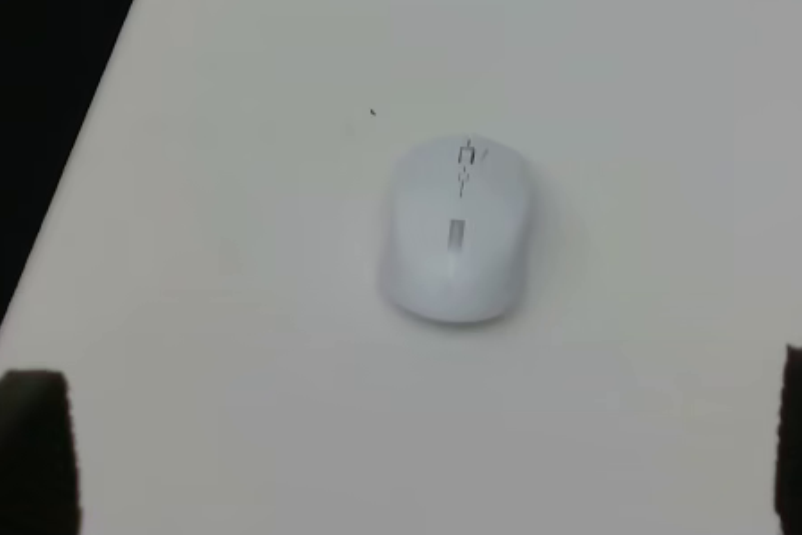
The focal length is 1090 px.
How far left/right must the TCP travel to sit in line with the mouse? Give it in millimetres.
Right by 31mm

Quick check: fingertips to the mouse, along the approach axis, how far? Give it in millimetres.
276mm

